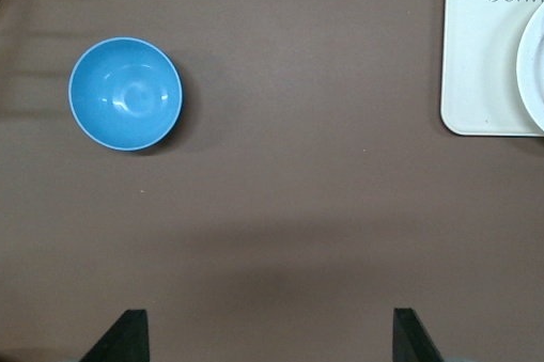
Tell me the along-axis distance from the gripper's tips to the round blue bowl seen at column 125, row 93. Measure in cm. A rough figure will do. Answer in a sentence.
Looking down the gripper's axis, the fingertips are behind the round blue bowl seen at column 125, row 93 by 38 centimetres.

Which direction along the image's vertical axis must the gripper shift to point at the round blue bowl seen at column 125, row 93? Answer in a sentence.
In the wrist camera frame, the gripper points at the round blue bowl seen at column 125, row 93 by going up.

Do I correct left or right to get aligned with the round blue bowl seen at column 125, row 93? Answer in a sentence.
The round blue bowl seen at column 125, row 93 lies to the gripper's left.

